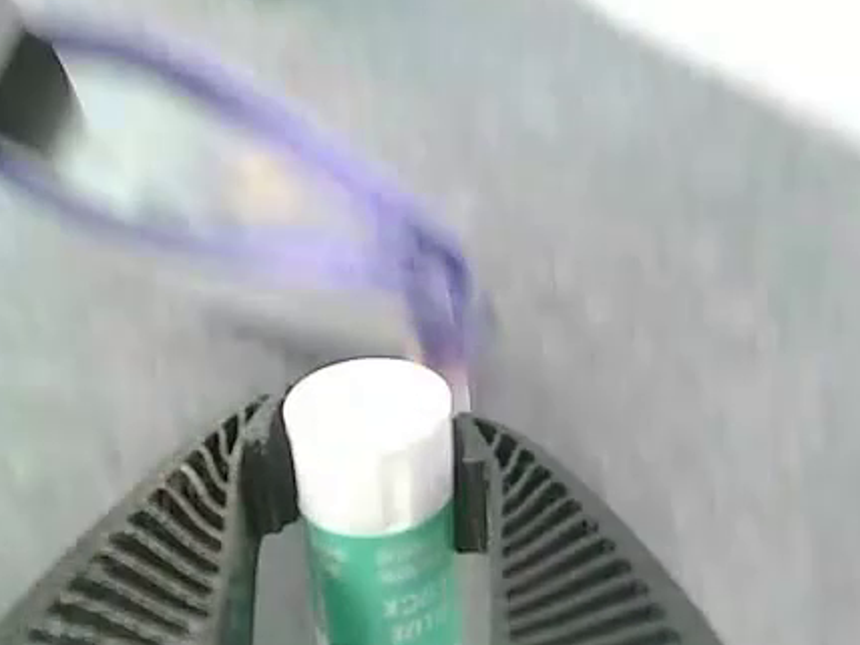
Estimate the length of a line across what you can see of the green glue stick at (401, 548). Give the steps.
Physical size ≈ 2.0 cm
Endpoints: (307, 553), (454, 546)
Apparent size = sqrt((454 - 307)^2 + (553 - 546)^2) = 147 px
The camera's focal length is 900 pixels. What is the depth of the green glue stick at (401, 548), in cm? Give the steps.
Depth = focal length * physical size / apparent size = 900 * 2.0 / 147 = 12.2 cm
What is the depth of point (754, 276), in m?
0.43
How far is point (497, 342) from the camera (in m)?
0.39
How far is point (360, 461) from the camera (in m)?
0.11
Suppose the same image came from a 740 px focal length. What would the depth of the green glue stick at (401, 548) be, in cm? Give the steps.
Depth = focal length * physical size / apparent size = 740 * 2.0 / 147 = 10.1 cm
